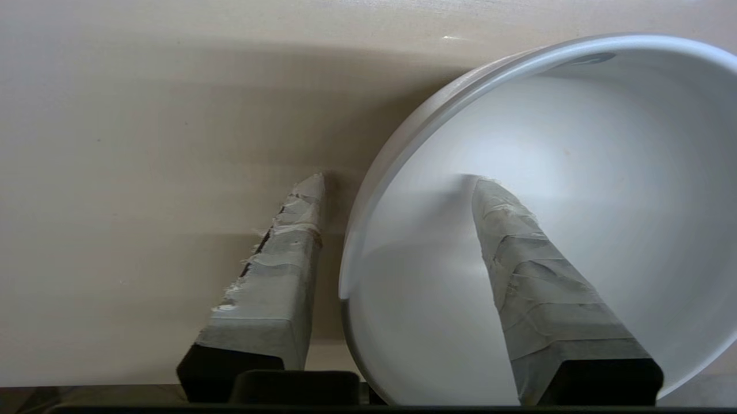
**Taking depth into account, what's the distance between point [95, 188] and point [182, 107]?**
Close to 6.1 centimetres.

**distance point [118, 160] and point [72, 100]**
They're about 3.0 centimetres apart.

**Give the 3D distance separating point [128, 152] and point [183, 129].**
Straight line: 2.9 centimetres.

